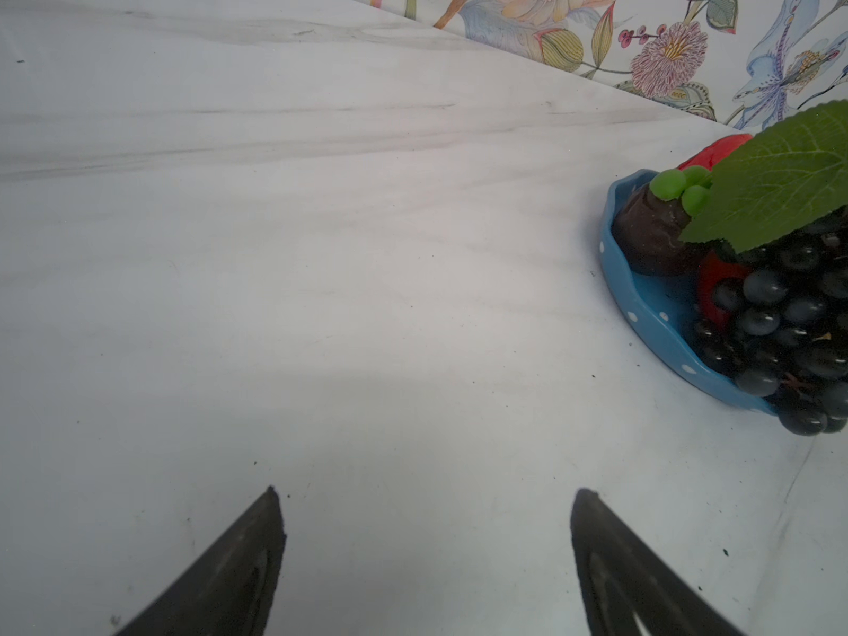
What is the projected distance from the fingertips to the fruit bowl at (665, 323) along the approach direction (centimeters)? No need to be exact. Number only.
12

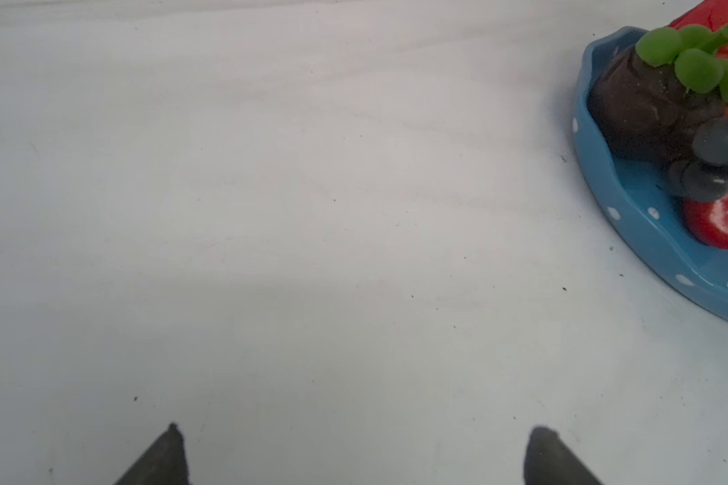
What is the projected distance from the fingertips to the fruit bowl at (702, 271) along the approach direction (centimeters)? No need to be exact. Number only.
13

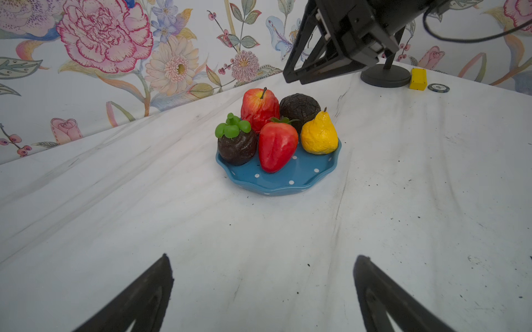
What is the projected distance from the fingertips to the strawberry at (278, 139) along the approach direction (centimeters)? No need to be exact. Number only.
18

